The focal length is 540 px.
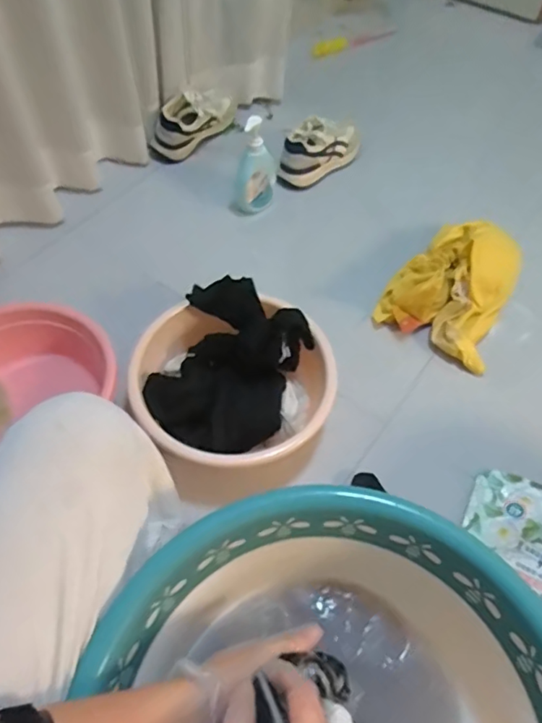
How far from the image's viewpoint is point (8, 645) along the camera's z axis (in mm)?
349

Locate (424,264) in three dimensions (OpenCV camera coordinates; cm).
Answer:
(29.3, -18.6, 103.1)

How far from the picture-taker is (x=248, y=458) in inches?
30.66

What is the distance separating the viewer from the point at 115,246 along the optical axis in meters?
1.16

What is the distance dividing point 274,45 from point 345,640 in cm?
141.3

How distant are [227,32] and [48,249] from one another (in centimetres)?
71.4

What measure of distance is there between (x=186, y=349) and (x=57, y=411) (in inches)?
20.75

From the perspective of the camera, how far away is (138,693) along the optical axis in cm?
36.4

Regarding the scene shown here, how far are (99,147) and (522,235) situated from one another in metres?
1.58

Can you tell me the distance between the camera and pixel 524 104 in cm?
188.0

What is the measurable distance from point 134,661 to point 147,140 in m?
1.16

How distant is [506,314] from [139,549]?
2.08 metres

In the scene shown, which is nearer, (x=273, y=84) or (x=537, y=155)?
(x=273, y=84)

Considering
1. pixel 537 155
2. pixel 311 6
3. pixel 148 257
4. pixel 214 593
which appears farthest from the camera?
pixel 537 155

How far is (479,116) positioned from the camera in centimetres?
194.2

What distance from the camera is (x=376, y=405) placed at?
3.202 feet

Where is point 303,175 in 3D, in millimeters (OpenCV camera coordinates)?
(77, -435, 1261)

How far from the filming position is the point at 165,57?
4.103 feet

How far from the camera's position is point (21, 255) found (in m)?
1.10

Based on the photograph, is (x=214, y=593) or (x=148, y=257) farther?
(x=148, y=257)

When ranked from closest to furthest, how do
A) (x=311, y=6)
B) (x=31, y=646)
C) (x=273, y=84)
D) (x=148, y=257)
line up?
(x=31, y=646) → (x=148, y=257) → (x=273, y=84) → (x=311, y=6)

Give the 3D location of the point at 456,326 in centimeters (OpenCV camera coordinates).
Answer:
(34.9, -6.6, 101.6)

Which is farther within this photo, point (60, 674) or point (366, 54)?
point (366, 54)
